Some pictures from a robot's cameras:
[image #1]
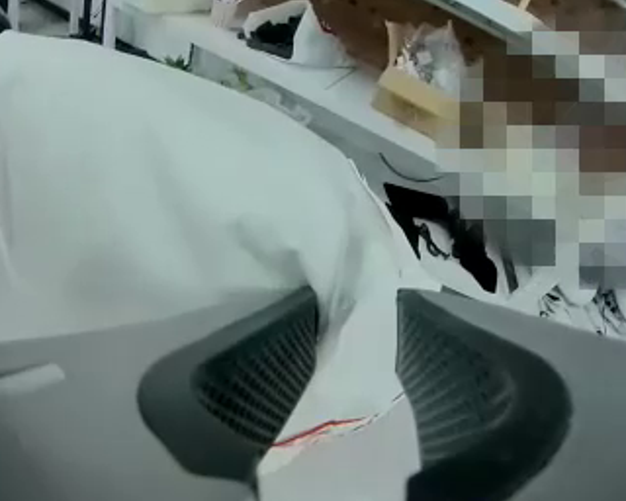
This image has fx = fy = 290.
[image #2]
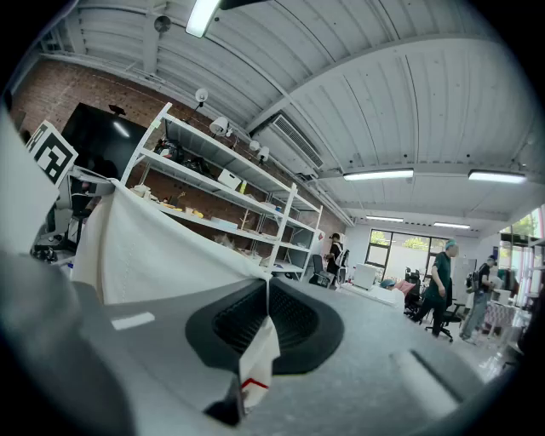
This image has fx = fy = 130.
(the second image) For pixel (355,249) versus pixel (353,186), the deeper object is pixel (355,249).
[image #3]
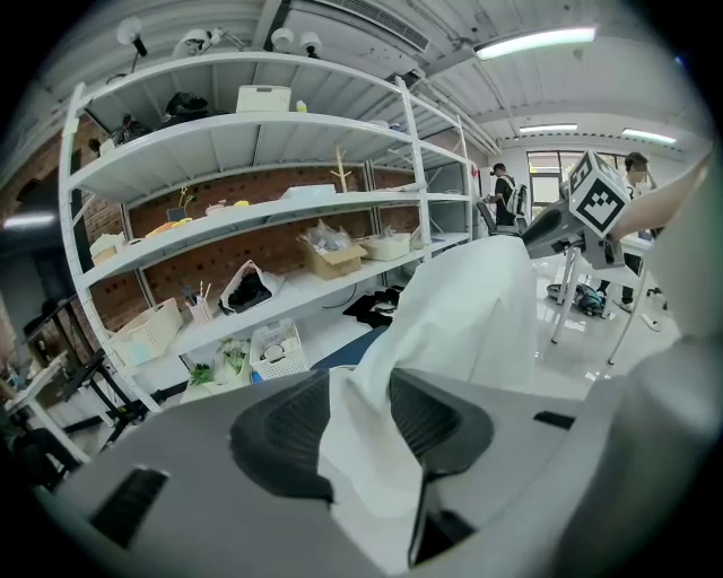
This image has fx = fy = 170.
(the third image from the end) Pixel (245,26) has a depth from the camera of 75.7 centimeters.
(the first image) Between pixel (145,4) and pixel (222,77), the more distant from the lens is pixel (222,77).
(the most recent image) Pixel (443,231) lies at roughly 205.7 centimeters from the camera.
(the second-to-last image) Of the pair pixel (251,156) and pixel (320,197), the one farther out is pixel (320,197).
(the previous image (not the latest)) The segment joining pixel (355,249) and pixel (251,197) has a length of 550.7 centimeters.
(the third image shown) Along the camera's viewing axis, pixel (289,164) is 103.1 centimeters out.
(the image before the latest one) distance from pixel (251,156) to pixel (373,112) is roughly 199.3 centimeters
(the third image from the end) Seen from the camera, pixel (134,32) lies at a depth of 139.5 centimeters.
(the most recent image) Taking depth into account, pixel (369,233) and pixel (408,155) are 82.4 centimeters apart.
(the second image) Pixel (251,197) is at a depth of 169.7 centimeters.
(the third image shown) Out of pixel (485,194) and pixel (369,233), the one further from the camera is pixel (485,194).
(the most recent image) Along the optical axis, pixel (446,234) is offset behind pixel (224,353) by 108.1 centimeters.
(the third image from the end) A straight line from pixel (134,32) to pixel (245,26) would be 127.4 centimeters long.
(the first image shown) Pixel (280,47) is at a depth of 75.3 centimeters.
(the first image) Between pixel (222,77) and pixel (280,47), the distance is 45.1 centimeters.
